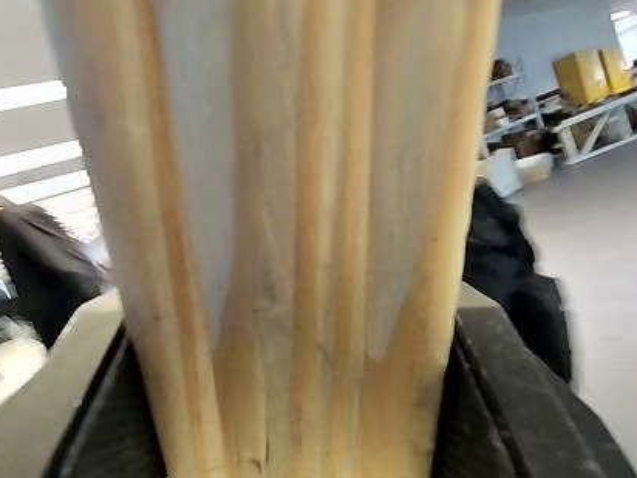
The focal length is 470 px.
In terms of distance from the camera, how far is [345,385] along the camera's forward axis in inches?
2.65

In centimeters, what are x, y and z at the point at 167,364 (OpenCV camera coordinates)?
(-2.2, 1.8, 6.5)

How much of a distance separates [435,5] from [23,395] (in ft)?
0.231

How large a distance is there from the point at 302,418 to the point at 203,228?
0.032 m

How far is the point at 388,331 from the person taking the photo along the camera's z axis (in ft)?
0.213

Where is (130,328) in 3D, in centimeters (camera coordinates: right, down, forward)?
(-2.6, 1.3, 6.4)

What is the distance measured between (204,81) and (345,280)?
0.031 metres

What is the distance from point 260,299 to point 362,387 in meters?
0.020

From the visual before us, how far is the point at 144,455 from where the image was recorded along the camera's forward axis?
0.068 metres

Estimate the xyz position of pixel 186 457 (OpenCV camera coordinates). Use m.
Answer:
(-0.021, 0.034, 0.071)

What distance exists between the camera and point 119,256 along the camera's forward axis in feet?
0.200

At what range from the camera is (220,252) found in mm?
61

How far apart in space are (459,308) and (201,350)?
0.039 metres

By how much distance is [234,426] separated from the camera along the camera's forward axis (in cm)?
7.0

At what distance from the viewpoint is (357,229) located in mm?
61

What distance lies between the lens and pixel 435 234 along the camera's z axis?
0.062m

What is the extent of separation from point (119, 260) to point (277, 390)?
0.095 ft

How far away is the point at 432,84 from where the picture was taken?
0.195 ft
